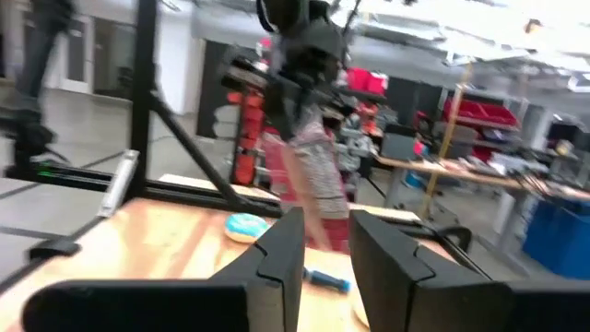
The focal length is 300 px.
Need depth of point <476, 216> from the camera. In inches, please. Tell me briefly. Point <476, 216> is at a depth of 139.6 in.
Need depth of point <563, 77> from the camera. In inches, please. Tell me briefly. Point <563, 77> is at a depth of 180.5 in.
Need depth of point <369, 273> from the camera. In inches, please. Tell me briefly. Point <369, 273> is at a depth of 3.3 in.
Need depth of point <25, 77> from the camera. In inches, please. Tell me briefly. Point <25, 77> is at a depth of 24.0 in.
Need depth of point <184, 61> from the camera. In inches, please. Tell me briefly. Point <184, 61> is at a depth of 188.8 in.
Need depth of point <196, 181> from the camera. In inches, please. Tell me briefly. Point <196, 181> is at a depth of 31.7 in.
